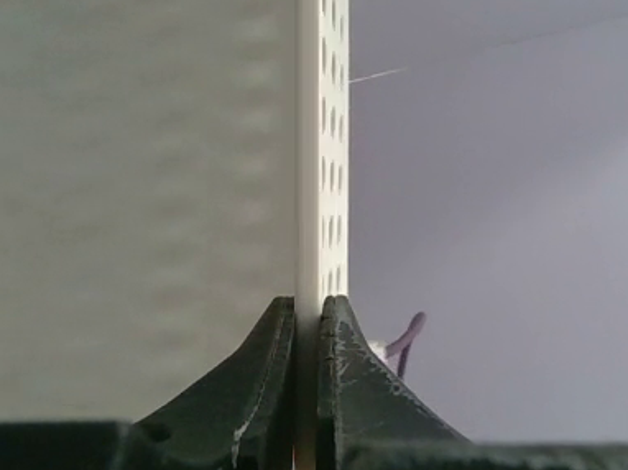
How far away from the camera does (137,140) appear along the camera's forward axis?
222 mm

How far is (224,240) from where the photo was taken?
216 millimetres

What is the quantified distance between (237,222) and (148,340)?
5.1 centimetres

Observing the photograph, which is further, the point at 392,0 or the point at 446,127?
the point at 446,127

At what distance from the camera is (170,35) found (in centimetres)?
21.9

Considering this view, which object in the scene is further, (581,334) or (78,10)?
(581,334)

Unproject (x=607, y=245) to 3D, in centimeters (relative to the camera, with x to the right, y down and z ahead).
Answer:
(39.0, 1.4, 82.9)

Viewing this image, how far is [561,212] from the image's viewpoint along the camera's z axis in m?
0.852

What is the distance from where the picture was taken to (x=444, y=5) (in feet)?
2.587

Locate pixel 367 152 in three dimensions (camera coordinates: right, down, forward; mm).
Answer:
(79, -122, 931)

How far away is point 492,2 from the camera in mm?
791

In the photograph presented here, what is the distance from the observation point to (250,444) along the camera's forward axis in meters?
0.068

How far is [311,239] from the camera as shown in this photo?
0.140 metres

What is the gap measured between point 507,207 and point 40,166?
0.736m

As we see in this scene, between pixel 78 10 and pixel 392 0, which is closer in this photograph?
pixel 78 10

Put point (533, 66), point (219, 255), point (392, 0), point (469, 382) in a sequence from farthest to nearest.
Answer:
1. point (533, 66)
2. point (469, 382)
3. point (392, 0)
4. point (219, 255)

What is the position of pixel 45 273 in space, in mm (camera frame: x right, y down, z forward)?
(-94, 13, 230)

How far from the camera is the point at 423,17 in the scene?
81.0cm

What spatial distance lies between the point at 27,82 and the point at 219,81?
0.072m

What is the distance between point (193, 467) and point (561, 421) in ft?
2.780

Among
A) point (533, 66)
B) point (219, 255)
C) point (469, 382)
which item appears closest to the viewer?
point (219, 255)

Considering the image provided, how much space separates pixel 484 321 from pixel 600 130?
0.313 metres

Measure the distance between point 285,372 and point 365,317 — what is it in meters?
0.787
